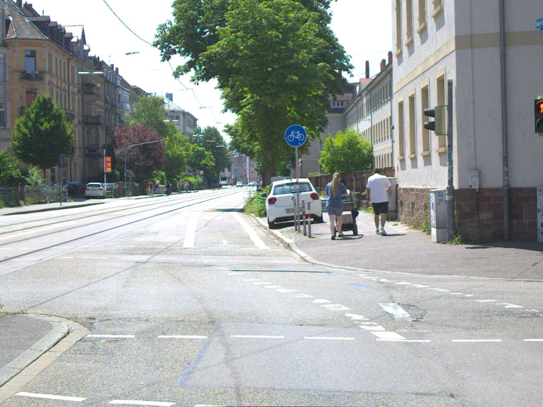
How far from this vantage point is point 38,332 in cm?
1105

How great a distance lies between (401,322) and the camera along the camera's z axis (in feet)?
41.8

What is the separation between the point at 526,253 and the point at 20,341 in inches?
497

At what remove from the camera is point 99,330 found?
461 inches

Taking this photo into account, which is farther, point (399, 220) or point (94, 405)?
point (399, 220)

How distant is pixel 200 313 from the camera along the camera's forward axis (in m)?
12.9

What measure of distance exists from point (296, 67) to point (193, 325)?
39784 mm

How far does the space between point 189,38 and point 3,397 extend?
2116 inches

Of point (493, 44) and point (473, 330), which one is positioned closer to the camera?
point (473, 330)

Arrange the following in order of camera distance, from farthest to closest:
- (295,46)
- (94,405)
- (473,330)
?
1. (295,46)
2. (473,330)
3. (94,405)

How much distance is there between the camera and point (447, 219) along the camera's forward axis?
2378 cm

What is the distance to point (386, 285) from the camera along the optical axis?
1704 cm

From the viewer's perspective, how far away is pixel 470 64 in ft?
76.0

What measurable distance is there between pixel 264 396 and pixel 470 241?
15277 mm

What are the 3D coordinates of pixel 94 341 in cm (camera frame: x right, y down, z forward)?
(-167, 129, 1100)

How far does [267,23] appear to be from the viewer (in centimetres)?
5130

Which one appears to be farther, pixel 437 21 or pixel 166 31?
pixel 166 31

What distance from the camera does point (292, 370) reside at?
30.9ft

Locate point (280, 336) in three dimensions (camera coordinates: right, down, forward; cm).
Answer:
(9, 129, 1138)

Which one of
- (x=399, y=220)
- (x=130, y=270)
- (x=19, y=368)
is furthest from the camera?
(x=399, y=220)

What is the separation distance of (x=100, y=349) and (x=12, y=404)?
8.37 ft

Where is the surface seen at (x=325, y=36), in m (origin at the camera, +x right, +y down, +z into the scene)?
(2.72, -8.38, 58.78)

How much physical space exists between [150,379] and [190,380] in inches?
12.7
